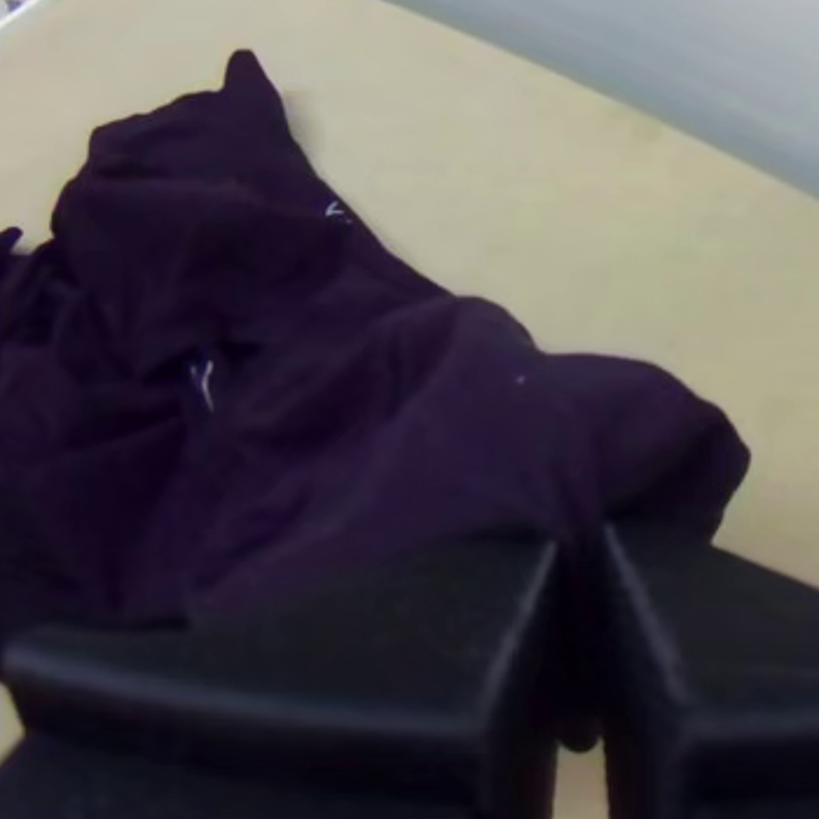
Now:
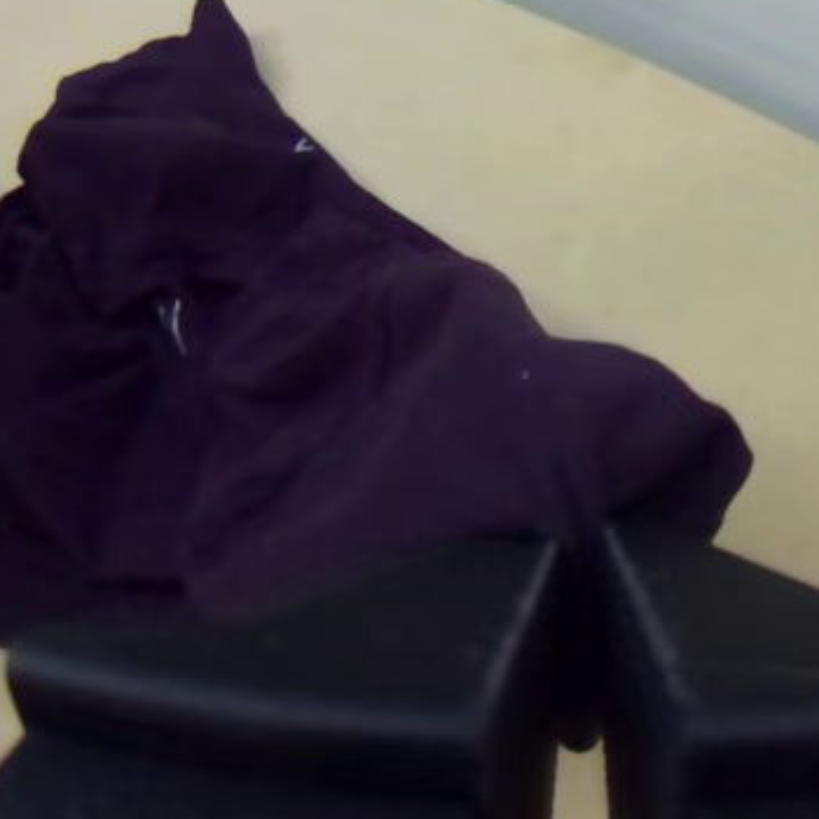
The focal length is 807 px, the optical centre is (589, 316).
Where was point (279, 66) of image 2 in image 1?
[310, 126]
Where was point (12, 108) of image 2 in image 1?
[46, 155]
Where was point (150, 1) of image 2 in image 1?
[183, 54]
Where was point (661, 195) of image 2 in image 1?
[683, 263]
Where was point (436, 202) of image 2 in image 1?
[462, 267]
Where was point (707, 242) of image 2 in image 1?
[728, 311]
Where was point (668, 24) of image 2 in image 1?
[695, 84]
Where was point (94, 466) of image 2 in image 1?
[123, 519]
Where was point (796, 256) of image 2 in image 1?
[816, 325]
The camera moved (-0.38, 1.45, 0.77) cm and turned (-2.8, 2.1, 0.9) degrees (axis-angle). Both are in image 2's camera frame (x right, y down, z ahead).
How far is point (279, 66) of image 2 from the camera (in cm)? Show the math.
Match in image 1: (310, 126)
Lens distortion: too large to triangulate
Depth ~ 49.0 cm
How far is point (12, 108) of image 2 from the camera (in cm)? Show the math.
Match in image 1: (46, 155)
Lens distortion: too large to triangulate
Depth ~ 46.7 cm
